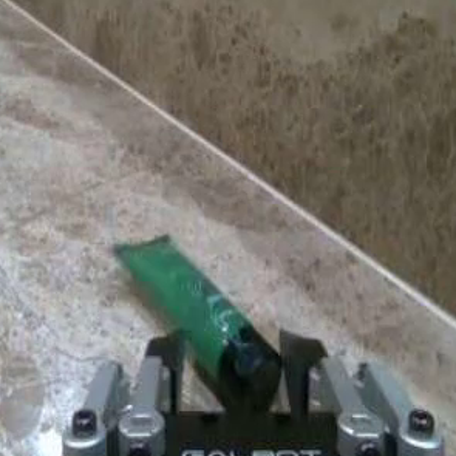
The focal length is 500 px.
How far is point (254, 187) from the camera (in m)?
0.333
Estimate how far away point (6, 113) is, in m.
0.395
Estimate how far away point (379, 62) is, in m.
0.257
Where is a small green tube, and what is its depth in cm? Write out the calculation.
Pixel: (192, 305)
Edges: (138, 242), (269, 402)
Size in pixels = √((269 − 138)² + (402 − 242)²) = 207 px
Physical size ≈ 9.9 cm
Distance = focal length × physical size / size in pixels = 500 × 9.9 / 207 = 23.9 cm
